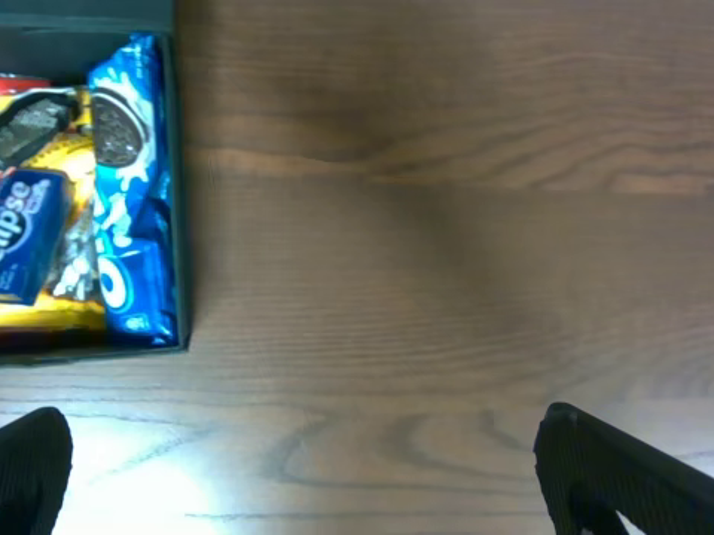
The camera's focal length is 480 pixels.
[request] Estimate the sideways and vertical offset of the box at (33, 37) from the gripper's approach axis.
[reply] left by 14.7cm and up by 7.6cm
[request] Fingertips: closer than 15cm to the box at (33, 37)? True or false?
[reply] false
